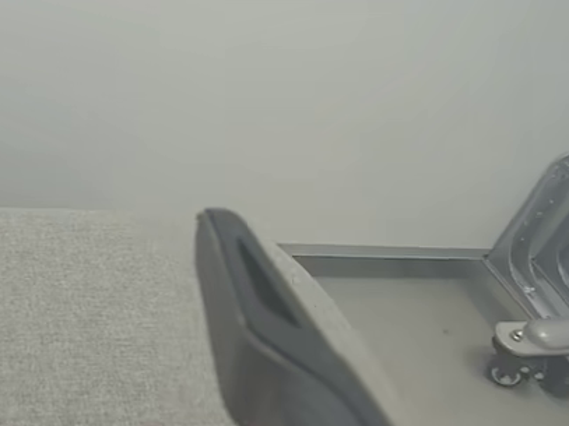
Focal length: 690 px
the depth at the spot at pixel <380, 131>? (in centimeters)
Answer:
78.8 cm.
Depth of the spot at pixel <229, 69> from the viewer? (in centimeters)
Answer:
66.9 cm.
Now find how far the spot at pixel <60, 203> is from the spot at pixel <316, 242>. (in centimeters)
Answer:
31.4 cm.
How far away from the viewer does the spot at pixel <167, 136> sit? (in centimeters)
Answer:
70.1 cm.
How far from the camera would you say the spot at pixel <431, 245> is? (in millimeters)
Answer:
948 mm.
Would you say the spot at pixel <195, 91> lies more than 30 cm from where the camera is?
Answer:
Yes.
